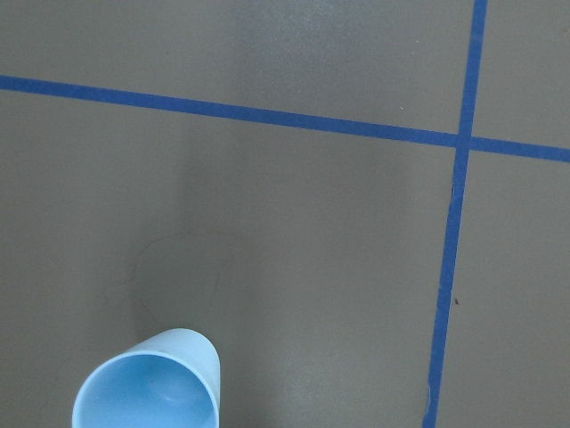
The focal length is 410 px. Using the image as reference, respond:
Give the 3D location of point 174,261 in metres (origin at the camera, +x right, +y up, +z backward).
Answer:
(-0.082, -0.036, -0.303)

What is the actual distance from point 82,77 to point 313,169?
0.600 ft

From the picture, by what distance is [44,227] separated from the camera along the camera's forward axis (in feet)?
0.984

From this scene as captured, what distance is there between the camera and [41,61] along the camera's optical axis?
29.9 cm

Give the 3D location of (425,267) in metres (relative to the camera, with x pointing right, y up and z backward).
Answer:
(0.105, -0.041, -0.309)

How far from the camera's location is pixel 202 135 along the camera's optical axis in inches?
11.94

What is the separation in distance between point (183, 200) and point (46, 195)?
9.9 centimetres

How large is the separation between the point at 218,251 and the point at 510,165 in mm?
229

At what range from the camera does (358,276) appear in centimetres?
30.7

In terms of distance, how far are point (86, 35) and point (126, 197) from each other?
12.3 centimetres

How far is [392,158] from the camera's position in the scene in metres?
0.308

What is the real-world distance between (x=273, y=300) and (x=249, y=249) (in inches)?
1.65

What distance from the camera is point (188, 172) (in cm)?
30.3

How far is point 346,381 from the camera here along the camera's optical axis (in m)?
0.307

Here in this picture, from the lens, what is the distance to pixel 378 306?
0.308 m

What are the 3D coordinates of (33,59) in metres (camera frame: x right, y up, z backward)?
(-0.184, 0.112, -0.299)

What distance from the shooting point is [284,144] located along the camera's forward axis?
305 millimetres

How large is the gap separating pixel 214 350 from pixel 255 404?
0.054m
